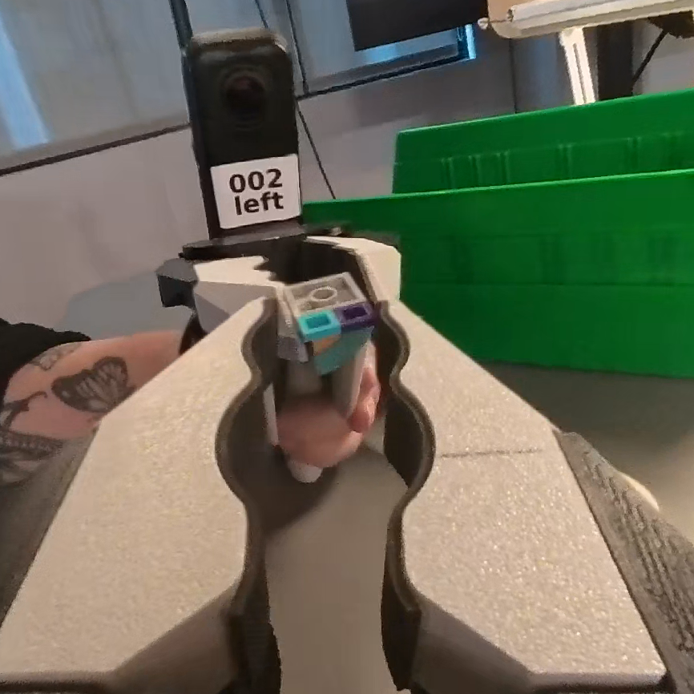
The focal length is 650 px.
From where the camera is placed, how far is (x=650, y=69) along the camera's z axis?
2.494 metres

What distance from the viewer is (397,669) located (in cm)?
8.0

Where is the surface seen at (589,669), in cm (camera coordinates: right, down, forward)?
(2.4, 3.2, 6.4)

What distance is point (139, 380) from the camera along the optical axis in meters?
0.310

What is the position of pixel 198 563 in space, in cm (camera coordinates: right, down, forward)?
(-1.8, 2.5, 7.4)

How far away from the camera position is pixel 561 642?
6.6cm

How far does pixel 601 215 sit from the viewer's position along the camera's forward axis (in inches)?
11.27

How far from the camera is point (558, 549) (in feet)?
0.252

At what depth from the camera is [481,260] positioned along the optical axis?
1.079 ft

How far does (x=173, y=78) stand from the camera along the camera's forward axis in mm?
2692

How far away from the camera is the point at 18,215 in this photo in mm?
2667
